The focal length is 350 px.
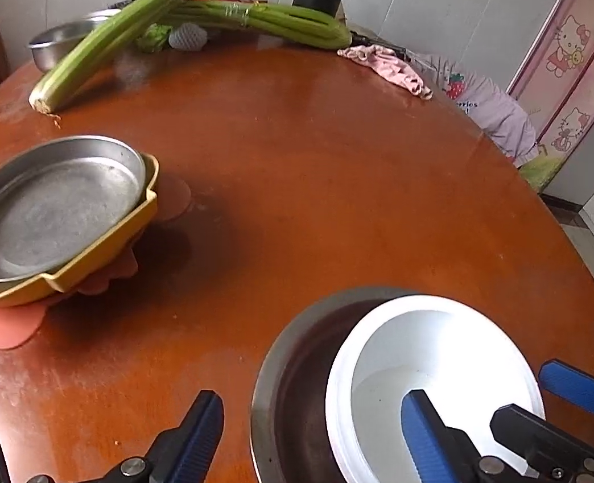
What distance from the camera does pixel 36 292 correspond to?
133 mm

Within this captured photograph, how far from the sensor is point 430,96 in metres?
0.57

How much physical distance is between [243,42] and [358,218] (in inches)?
18.88

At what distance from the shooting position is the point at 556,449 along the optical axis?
0.08 m

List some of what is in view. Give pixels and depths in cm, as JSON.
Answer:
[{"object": "round wooden table", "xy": [347, 204], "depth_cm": 29.2}]

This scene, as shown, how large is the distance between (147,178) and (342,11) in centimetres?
92.3

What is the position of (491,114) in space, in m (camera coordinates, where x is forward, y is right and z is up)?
(1.129, 0.719, 0.521)

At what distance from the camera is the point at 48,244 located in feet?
0.56

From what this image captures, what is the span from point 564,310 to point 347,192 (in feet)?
0.83

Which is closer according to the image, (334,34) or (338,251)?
(338,251)

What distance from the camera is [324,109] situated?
41.7 cm

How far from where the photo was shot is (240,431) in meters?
0.15

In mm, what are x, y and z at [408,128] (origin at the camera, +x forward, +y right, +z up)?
(444, 148, 158)

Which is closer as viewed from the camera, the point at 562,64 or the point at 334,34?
the point at 334,34

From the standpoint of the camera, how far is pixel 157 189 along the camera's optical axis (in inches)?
8.36

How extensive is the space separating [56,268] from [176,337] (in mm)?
76

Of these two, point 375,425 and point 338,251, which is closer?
point 375,425

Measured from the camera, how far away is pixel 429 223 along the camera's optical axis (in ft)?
0.99
